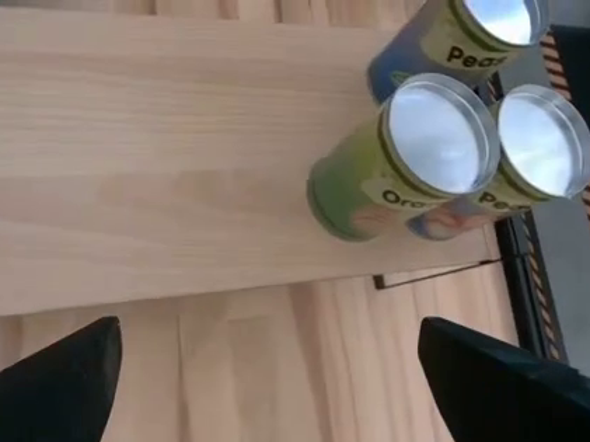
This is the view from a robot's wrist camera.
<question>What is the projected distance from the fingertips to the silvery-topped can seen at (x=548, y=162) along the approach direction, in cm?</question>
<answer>It's 15.6 cm.</answer>
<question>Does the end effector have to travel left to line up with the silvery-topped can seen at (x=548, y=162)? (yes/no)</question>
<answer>no</answer>
